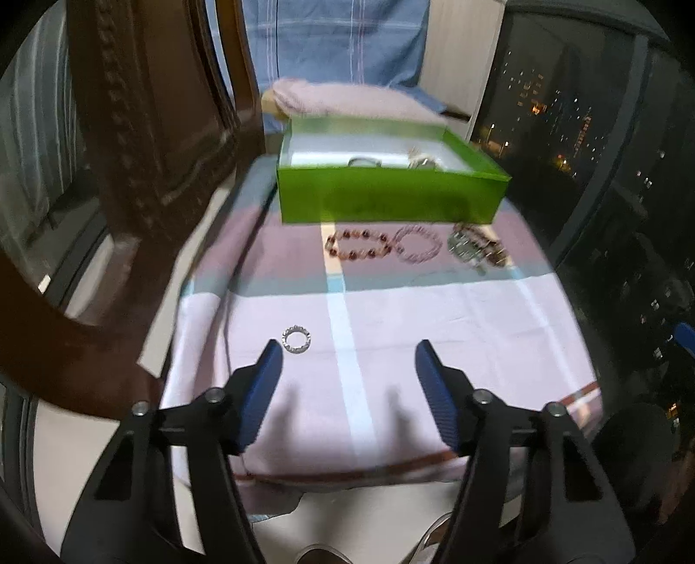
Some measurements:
Operator: Distance of the spot at pixel column 285, row 186 from the lens?
Robot: Approx. 25.0 centimeters
Operator: distance camera the green box near column 391, row 193
Robot: Approx. 27.3 centimeters
Operator: camera to the spot at pixel column 173, row 218 distance pls
Robot: Approx. 15.3 centimeters
Operator: What's nearer the camera in this picture, the spot at pixel column 322, row 331 or the spot at pixel column 541, row 198?
Robot: The spot at pixel column 322, row 331
